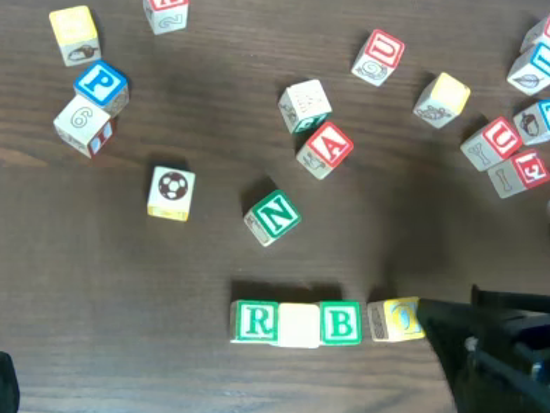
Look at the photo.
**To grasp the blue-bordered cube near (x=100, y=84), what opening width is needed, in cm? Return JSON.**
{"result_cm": 3.7}

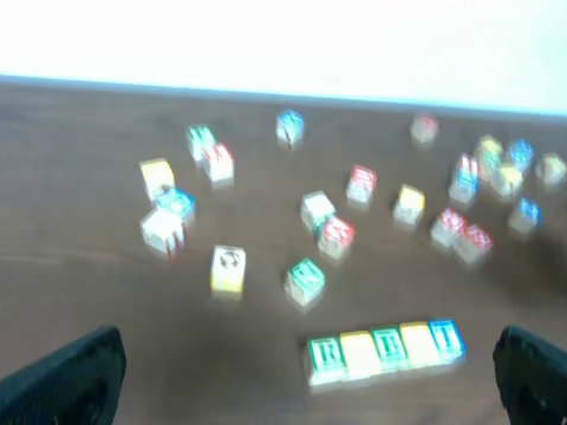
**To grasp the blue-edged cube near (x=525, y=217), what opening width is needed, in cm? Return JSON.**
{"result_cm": 3.7}

